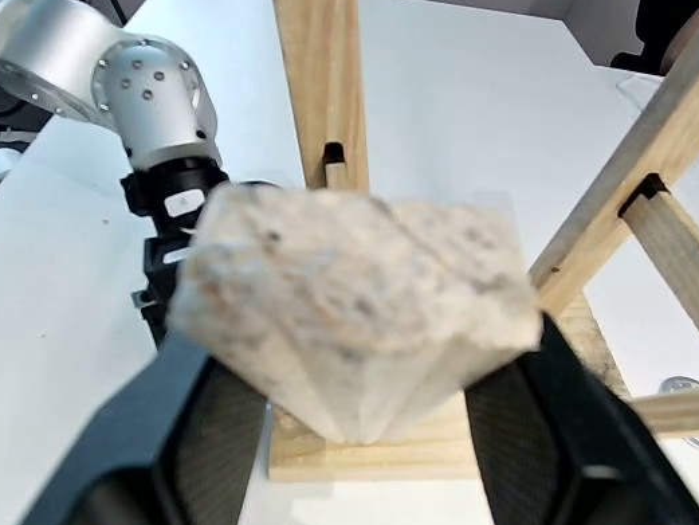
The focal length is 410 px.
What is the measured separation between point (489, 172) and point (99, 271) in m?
0.373

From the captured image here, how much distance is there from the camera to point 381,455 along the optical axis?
0.227 m

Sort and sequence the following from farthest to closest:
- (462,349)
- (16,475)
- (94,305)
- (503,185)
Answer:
(503,185), (94,305), (16,475), (462,349)

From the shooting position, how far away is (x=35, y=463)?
22.2 cm

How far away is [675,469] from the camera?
0.176 ft

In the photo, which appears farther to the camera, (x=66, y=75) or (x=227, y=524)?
(x=66, y=75)

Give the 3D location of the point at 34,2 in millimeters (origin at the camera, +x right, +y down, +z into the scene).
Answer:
(-183, -151, 243)

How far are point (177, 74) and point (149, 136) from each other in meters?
0.039

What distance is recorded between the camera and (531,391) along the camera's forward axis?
0.059 meters

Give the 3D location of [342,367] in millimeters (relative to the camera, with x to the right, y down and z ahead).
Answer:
(-1, 16, 63)

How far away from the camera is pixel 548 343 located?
0.067 metres

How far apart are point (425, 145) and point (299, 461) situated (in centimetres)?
35.2

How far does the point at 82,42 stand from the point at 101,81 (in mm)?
25

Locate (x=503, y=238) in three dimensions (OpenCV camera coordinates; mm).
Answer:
(25, -4, 66)

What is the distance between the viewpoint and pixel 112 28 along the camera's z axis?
244 mm

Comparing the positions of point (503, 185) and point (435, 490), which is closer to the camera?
point (435, 490)

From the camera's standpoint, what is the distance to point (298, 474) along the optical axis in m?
0.225

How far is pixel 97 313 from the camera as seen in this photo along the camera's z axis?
0.928 feet

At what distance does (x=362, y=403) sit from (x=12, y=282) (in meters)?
0.324

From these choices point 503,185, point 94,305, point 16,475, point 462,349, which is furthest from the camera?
point 503,185

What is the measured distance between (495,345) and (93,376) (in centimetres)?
27.4

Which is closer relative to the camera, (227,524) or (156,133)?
(227,524)

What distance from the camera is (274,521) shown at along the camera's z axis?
0.707 feet
